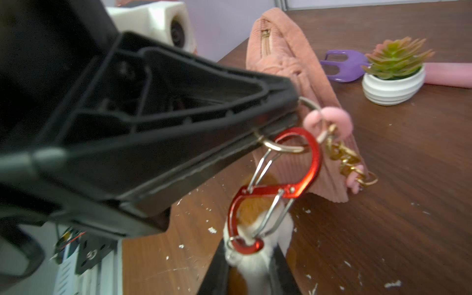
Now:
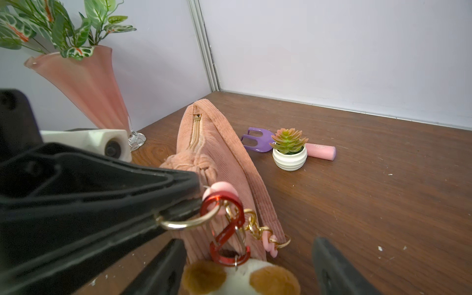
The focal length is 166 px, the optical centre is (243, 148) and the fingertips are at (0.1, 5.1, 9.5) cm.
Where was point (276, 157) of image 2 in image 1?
[368, 86]
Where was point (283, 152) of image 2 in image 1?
[383, 77]
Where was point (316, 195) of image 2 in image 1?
[430, 138]
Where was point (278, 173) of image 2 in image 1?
[367, 109]
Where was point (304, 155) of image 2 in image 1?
[420, 81]
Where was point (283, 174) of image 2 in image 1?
[375, 110]
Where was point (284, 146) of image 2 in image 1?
[386, 68]
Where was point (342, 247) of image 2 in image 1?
[468, 208]
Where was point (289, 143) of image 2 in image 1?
[396, 63]
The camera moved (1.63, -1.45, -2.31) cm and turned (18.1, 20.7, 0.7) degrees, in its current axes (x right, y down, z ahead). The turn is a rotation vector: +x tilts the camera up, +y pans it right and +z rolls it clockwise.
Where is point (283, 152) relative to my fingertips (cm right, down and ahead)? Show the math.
Match in image 1: (383, 77)
Lens distortion: small
Corrected for the turn = (383, 77) rotated by (-18.1, -20.7, -0.7) degrees = (296, 140)
Disparity in x = 296 - 283 = 13 px
Pixels from centre = 296 - 243 = 53 px
Depth = (focal length * move right - pixels from centre * move ahead) / disparity = (166 * 1.63 - 53 * (-2.31)) / 13 = (270.58 - (-122.43)) / 13 = 393.01 / 13 = 30.2 cm
Right of the camera = (x - centre x) * depth / focal length = (283 - 243) * 30.2 / 166 = 7.3 cm
Down from the camera = (y - centre y) * depth / focal length = (152 - 148) * 30.2 / 166 = 0.7 cm
From the fingertips = (right, down, depth) - fingertips = (7.3, 0.7, 30.2) - (0.1, 5.1, 9.5) = (7.2, -4.4, 20.7) cm
Would the fingertips close on that exact spot? no
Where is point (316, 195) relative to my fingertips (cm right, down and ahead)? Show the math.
Match in image 1: (430, 138)
Lens distortion: small
Corrected for the turn = (430, 138) rotated by (-18.1, -20.7, -0.7) degrees = (333, 186)
Disparity in x = 333 - 316 = 17 px
Pixels from centre = 333 - 243 = 90 px
Depth = (focal length * move right - pixels from centre * move ahead) / disparity = (166 * 1.63 - 90 * (-2.31)) / 17 = (270.58 - (-207.9)) / 17 = 478.48 / 17 = 28.1 cm
Right of the camera ~ 12.5 cm
Down from the camera ~ 7.5 cm
From the fingertips = (right, down, depth) - fingertips = (12.5, 7.5, 28.1) - (0.1, 5.1, 9.5) = (12.4, 2.4, 18.6) cm
Would the fingertips close on that exact spot? no
